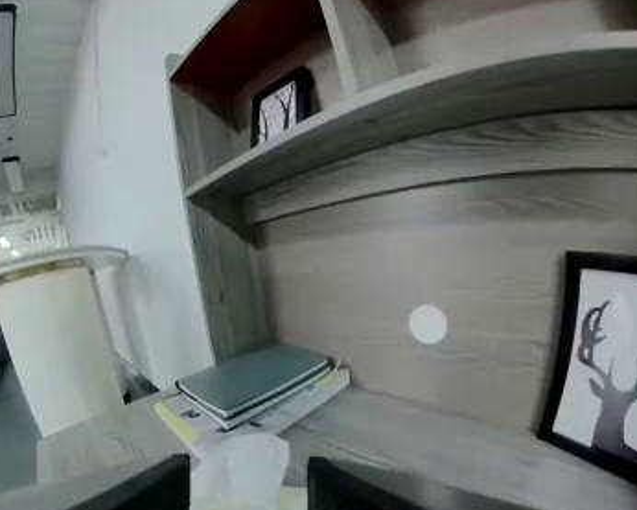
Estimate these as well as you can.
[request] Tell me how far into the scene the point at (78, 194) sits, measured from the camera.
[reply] Its depth is about 184 centimeters.
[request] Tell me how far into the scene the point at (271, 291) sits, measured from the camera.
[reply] Its depth is about 51 centimeters.
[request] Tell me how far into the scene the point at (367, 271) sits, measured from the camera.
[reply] Its depth is about 39 centimeters.
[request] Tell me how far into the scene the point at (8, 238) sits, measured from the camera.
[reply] Its depth is about 310 centimeters.
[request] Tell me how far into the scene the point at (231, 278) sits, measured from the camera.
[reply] Its depth is about 47 centimeters.
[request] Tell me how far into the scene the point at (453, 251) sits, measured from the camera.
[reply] Its depth is about 32 centimeters.
